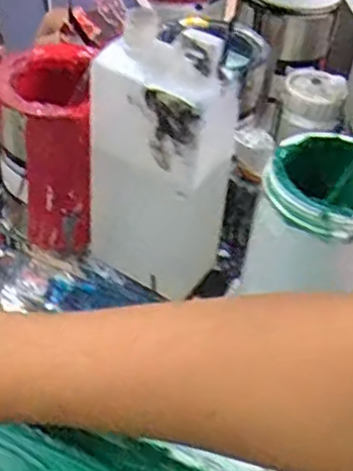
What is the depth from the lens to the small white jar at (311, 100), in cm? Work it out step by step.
Opposite edges: (310, 67), (310, 132)
Actual size across the view ≈ 6.3 cm
Apparent size = 132 - 67 = 65 px
Focal length ≈ 690 px
Depth = focal length × actual size / apparent size = 690 × 6.3 / 65 = 66.9 cm
